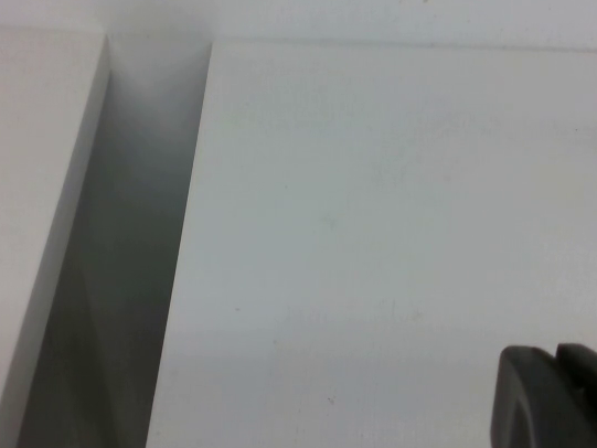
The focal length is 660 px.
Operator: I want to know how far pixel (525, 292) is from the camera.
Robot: 14.0 in
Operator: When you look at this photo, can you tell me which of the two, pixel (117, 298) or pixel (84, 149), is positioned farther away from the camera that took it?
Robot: Pixel (117, 298)
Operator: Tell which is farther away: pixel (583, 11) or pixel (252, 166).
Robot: Pixel (583, 11)
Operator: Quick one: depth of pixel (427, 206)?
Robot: 16.0 in
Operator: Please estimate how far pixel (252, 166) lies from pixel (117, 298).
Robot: 14.6 in
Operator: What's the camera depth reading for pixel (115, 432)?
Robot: 33.2 in
